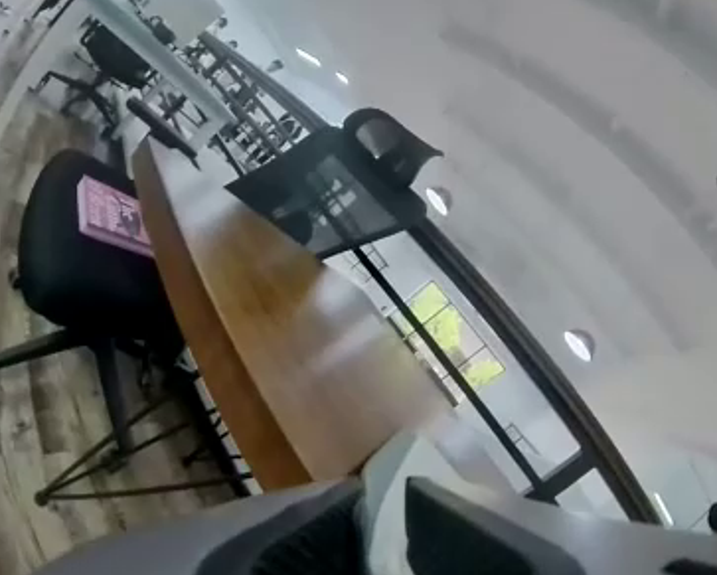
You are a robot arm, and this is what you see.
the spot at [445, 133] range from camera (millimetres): 5300
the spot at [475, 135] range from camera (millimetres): 4659
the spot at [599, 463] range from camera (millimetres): 560
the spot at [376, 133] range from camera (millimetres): 819
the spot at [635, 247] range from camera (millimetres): 2962
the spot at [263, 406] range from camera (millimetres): 130
